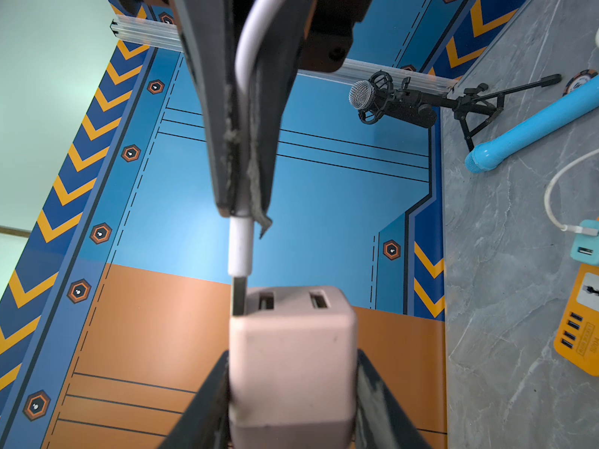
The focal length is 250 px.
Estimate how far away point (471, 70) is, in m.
0.591
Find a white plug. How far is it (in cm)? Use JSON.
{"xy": [293, 335], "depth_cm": 7.3}
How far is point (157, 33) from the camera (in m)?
0.681
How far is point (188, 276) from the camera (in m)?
0.556
